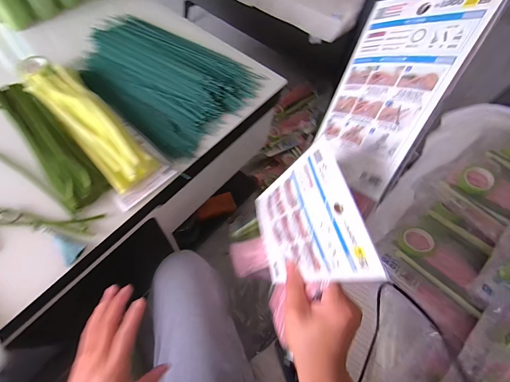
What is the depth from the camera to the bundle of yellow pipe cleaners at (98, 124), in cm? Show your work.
Edge pixels: (30, 57), (142, 182)
Real size across the line of sight ≈ 30.1 cm
Apparent size = √((142 - 30)² + (182 - 57)²) = 168 px
Focal length ≈ 280 px
Distance = focal length · real size / apparent size = 280 · 30.1 / 168 = 50.2 cm
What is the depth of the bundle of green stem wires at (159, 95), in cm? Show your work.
Edge pixels: (106, 22), (220, 120)
Real size across the line of sight ≈ 30.8 cm
Apparent size = √((220 - 106)² + (120 - 22)²) = 150 px
Distance = focal length · real size / apparent size = 280 · 30.8 / 150 = 57.5 cm
